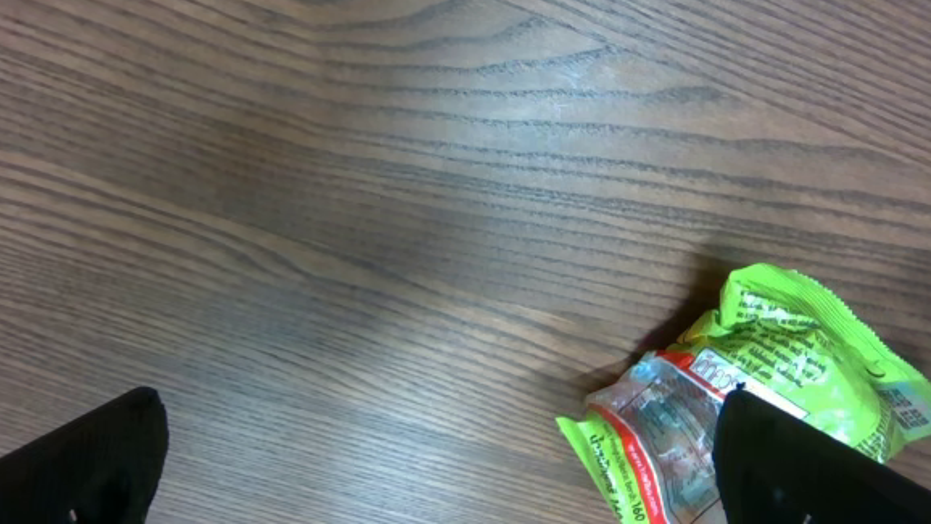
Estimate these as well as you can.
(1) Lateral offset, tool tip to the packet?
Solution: right by 14.3 centimeters
